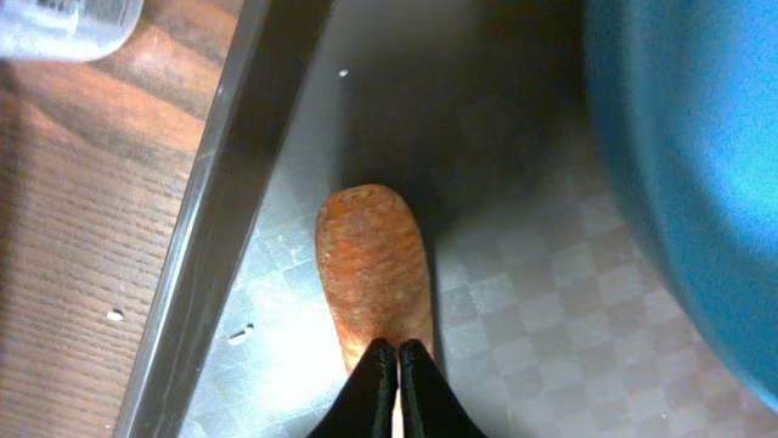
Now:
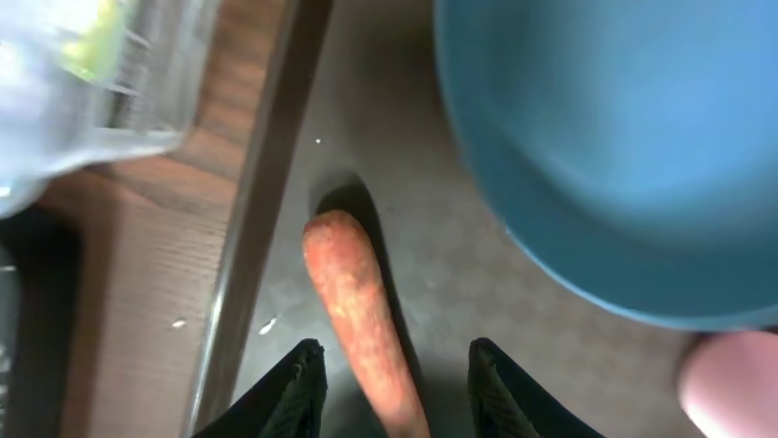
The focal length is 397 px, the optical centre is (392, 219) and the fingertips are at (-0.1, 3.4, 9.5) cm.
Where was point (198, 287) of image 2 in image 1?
[144, 270]
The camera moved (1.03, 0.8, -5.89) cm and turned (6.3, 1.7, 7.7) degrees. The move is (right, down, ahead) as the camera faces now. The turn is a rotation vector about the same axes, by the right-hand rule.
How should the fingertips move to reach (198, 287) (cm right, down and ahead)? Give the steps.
In image 1: (144, 270)
Lens distortion: small
Corrected for the turn = (144, 270) rotated by (-6.3, -1.7, -7.7) degrees = (133, 352)
Shift in x = 133 - 198 = -65 px
Pixels from centre = 133 - 392 = -259 px
Depth = (focal length * move right - pixels from centre * move ahead) / shift = (397 * 1.03 - (-259) * (-5.89)) / (-65) = (408.91 - 1525.51) / (-65) = -1116.6 / (-65) = 17.2 cm
Right of the camera = (x - centre x) * depth / focal length = (198 - 392) * 17.2 / 397 = -8.4 cm
Down from the camera = (y - centre y) * depth / focal length = (287 - 219) * 17.2 / 397 = 2.9 cm
From the fingertips = (right, down, depth) - fingertips = (-8.4, 2.9, 17.2) - (-0.1, 3.4, 9.5) = (-8.3, -0.5, 7.7) cm
Is that point where the fingertips would close? no
